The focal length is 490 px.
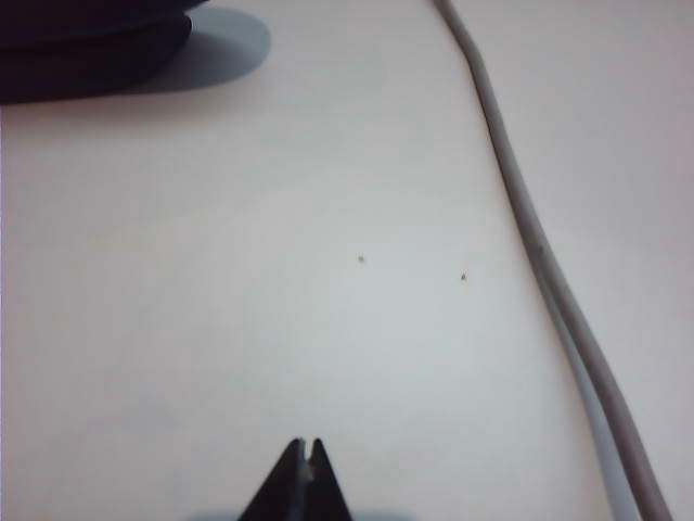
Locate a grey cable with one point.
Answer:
[542,262]

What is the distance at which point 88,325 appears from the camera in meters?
0.186

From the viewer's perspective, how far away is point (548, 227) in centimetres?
21.3

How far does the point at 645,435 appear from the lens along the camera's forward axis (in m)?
0.152

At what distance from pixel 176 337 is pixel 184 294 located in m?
0.020

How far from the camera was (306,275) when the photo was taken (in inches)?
7.85

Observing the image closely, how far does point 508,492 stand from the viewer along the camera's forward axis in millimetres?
143

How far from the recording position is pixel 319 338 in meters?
0.179

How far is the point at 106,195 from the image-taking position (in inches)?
9.21

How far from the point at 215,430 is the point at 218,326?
4.0 centimetres

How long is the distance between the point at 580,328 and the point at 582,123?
132mm

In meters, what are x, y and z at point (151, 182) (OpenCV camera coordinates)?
(-0.098, -0.037, 0.240)

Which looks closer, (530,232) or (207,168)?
(530,232)

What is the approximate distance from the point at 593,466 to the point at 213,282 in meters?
0.147

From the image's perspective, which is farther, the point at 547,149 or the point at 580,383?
the point at 547,149

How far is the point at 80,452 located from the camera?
15.4 cm

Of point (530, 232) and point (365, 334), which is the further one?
point (530, 232)

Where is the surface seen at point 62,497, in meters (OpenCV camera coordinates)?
(-0.086, 0.070, 0.145)
